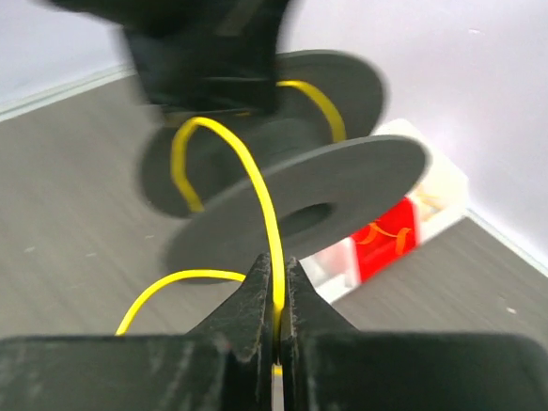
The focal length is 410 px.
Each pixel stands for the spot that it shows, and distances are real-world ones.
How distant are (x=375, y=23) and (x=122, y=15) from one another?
612 millimetres

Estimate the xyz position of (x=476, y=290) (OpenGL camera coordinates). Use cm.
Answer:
(29.6, -12.4, -57.8)

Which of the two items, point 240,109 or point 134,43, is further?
point 240,109

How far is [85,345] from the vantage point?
0.035m

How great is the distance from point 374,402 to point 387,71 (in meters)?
0.725

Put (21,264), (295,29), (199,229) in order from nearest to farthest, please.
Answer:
(199,229) → (21,264) → (295,29)

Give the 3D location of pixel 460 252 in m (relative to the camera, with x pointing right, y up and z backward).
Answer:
(0.289, -0.073, -0.616)

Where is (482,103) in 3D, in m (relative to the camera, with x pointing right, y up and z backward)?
(0.315, 0.153, -0.603)

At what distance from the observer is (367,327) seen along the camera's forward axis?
51.2 centimetres

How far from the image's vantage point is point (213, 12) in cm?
14.7

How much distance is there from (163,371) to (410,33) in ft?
2.282

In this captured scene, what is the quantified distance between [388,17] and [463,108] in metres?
0.186

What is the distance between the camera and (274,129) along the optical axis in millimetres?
247

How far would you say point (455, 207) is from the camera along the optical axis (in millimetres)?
612

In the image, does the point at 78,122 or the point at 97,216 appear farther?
the point at 78,122

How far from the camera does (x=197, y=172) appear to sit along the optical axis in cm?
26.5

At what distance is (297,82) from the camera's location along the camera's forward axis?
0.789 feet

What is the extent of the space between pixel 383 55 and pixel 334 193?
0.519m

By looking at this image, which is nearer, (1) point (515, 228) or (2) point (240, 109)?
(2) point (240, 109)

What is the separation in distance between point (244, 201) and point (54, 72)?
659mm

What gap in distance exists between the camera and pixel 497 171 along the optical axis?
636 millimetres

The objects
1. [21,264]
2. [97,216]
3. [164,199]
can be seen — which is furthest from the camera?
[97,216]

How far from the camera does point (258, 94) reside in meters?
0.224
